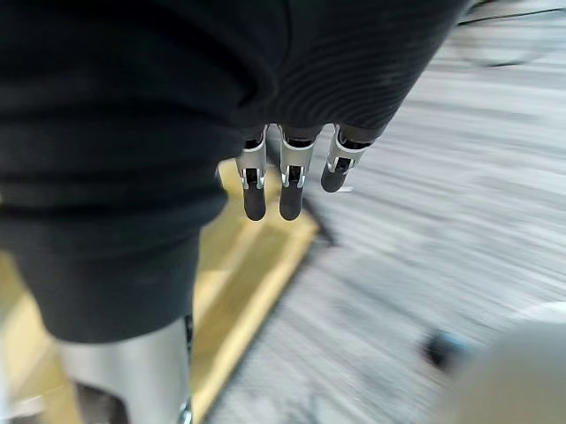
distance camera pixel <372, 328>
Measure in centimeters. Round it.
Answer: about 53 centimetres
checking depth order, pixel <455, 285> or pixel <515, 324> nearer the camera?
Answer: pixel <515, 324>
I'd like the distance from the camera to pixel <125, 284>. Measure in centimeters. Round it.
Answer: about 5 centimetres
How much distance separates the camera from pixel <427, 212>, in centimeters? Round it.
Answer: about 57 centimetres
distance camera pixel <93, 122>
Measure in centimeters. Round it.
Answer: about 4 centimetres
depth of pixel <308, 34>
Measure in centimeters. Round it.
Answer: about 5 centimetres
